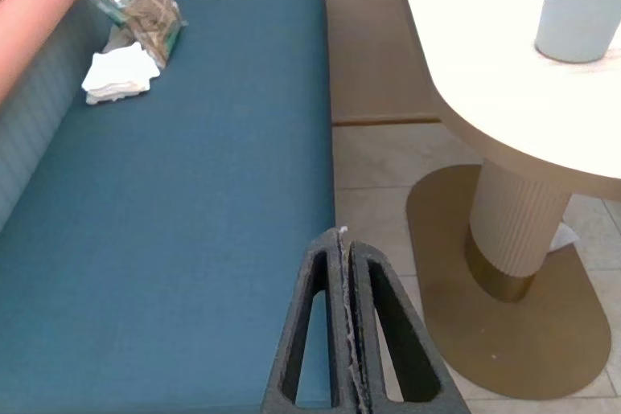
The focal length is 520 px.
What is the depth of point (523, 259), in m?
1.106
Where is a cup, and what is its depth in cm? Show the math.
Position in the image: (586, 2)
Opposite edges: (543, 5), (619, 22)
Apparent size = sqrt((619 - 543)**2 + (22 - 5)**2) = 78 px
Real size ~ 6.3 cm
Distance from the camera = focal length * real size / apparent size = 520 * 6.3 / 78 = 42.0 cm
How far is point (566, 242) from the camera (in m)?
1.285
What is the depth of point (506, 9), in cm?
52.9
